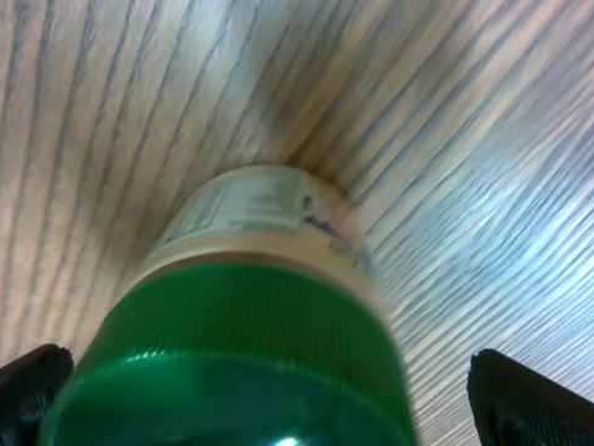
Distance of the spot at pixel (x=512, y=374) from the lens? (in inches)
about 3.2 inches
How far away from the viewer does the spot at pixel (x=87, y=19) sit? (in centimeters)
about 11.2 centimeters
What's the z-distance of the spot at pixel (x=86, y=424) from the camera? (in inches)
about 2.4 inches
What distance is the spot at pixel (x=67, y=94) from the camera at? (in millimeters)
about 121 millimeters
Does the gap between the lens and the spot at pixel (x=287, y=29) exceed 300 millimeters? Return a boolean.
false
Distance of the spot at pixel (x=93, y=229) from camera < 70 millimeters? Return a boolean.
false
